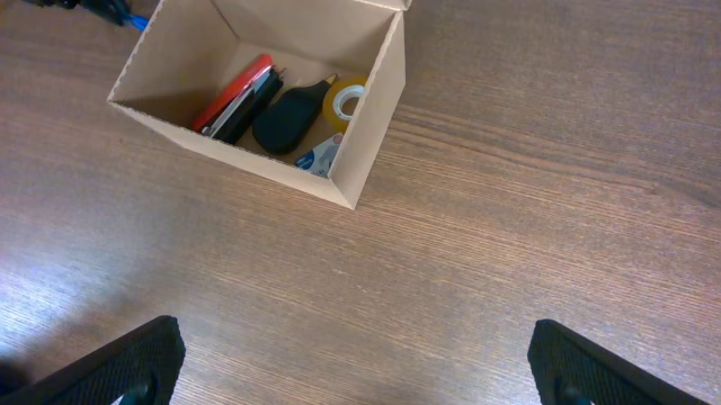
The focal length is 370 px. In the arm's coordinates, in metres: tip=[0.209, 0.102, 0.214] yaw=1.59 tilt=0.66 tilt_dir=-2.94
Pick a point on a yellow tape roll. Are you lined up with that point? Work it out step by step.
Yellow tape roll: at (346, 90)
Where the gripper would land, going straight down: (394, 300)
Gap right in the image ≈ -0.040 m
Gap up in the image ≈ 0.189 m
Image right, in the arm's axes = (cos(yaw), sin(yaw)) = (cos(1.59), sin(1.59)) = (-0.019, 1.000)
Image up, in the arm's axes = (-sin(yaw), cos(yaw)) = (-1.000, -0.019)
Move = gap right × image right + gap up × image up = -0.040 × (-0.019, 1.000) + 0.189 × (-1.000, -0.019) = (-0.188, -0.044) m
New position = tip + move = (0.209, 0.102) + (-0.188, -0.044) = (0.021, 0.058) m
Distance to move = √((-0.188)² + (-0.044)²) = 0.193 m
Lined up (within 0.02 m)? 0.193 ≥ 0.02, so no
